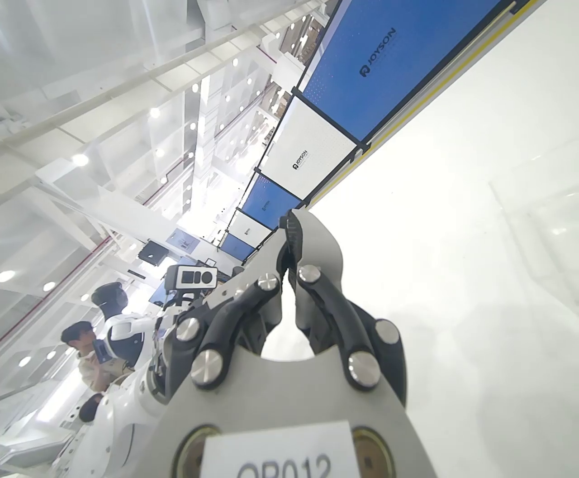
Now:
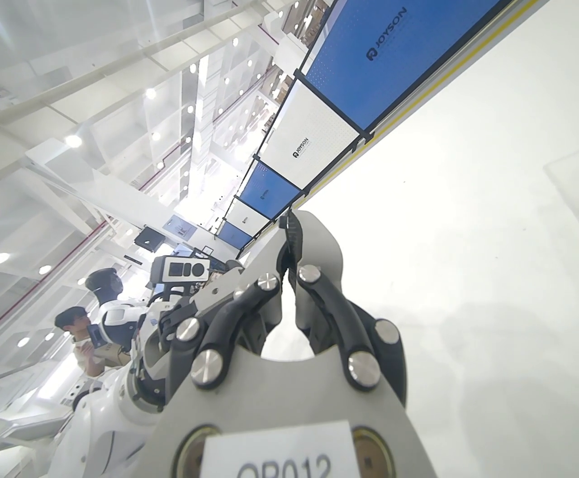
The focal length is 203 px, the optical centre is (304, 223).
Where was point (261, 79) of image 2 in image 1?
[261, 95]
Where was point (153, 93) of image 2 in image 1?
[157, 113]
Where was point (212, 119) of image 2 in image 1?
[214, 135]
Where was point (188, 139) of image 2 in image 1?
[190, 154]
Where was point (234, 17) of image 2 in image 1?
[233, 40]
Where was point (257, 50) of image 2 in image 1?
[256, 69]
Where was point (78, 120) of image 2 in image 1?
[85, 140]
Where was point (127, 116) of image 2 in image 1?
[133, 135]
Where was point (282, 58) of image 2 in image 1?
[280, 75]
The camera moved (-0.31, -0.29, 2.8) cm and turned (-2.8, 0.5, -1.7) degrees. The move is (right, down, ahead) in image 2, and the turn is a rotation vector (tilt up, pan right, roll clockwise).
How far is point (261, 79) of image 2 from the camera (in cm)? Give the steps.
In image 1: (261, 95)
Lens distortion: small
Without the rotation = (261, 95) rotated by (2.8, -0.5, 1.7) degrees = (262, 79)
Parallax in x = 262 - 261 = 1 px, too small to triangulate
Estimated depth ~ 529.6 cm
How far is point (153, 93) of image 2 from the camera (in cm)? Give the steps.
In image 1: (157, 113)
Lens distortion: small
Without the rotation = (157, 113) rotated by (2.8, -0.5, 1.7) degrees = (154, 94)
Parallax in x = 154 - 153 = 1 px, too small to triangulate
Estimated depth ~ 348.6 cm
